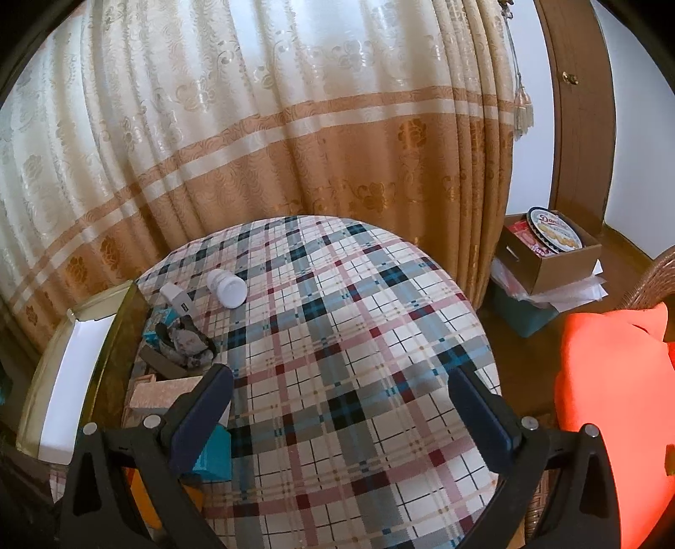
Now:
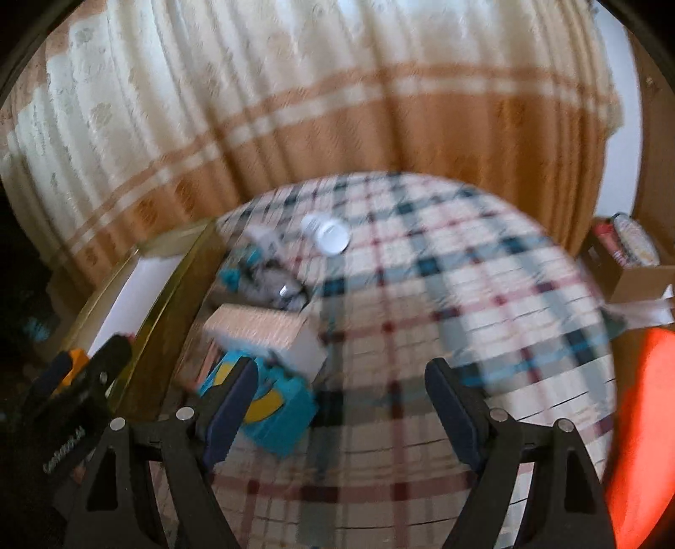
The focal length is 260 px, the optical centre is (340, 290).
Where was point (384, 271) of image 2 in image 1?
[278, 318]
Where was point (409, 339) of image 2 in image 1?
[298, 377]
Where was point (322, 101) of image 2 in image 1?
[225, 151]
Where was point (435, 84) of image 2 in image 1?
[334, 119]
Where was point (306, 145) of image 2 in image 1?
[213, 196]
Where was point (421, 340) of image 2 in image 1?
[307, 377]
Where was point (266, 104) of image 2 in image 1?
[175, 157]
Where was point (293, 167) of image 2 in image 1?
[203, 218]
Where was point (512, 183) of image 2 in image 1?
[417, 202]
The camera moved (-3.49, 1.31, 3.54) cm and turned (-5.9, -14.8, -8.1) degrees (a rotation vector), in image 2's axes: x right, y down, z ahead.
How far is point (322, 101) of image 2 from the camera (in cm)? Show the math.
Same point in image 1: (225, 151)
Lens distortion: too large to triangulate
Estimated depth ≈ 36.8 cm
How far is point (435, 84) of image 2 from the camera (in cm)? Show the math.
Same point in image 1: (334, 119)
Lens distortion: too large to triangulate
Estimated depth ≈ 37.2 cm
